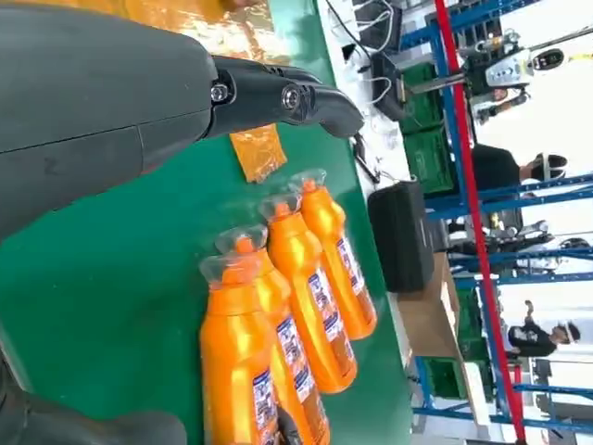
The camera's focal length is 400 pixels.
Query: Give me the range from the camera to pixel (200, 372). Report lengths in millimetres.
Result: about 380 mm
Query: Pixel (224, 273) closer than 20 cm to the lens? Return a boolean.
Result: false
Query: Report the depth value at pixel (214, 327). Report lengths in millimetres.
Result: about 361 mm
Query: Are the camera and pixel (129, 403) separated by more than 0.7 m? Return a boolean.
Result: false
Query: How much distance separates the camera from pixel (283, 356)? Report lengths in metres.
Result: about 0.405 m
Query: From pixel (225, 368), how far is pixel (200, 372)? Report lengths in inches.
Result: about 1.8 in
